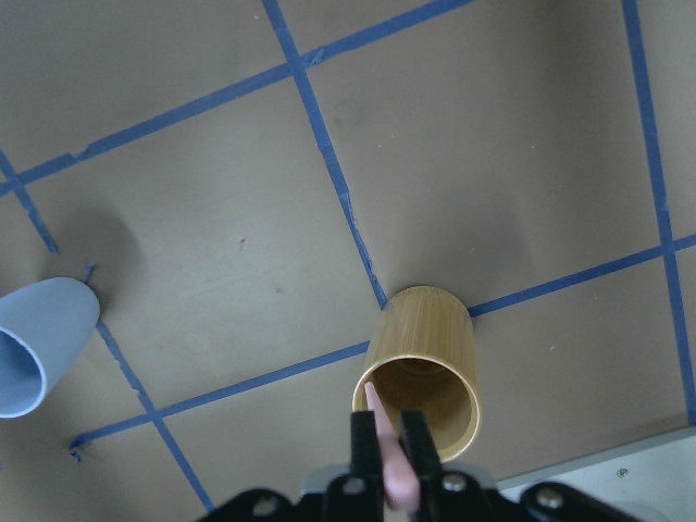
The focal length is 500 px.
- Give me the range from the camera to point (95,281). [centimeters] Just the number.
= 43.1
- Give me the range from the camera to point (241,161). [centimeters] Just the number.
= 39.3
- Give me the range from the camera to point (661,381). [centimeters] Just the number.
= 46.1
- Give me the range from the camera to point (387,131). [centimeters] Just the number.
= 38.5
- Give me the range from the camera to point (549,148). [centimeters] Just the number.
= 38.8
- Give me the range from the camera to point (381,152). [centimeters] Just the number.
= 39.0
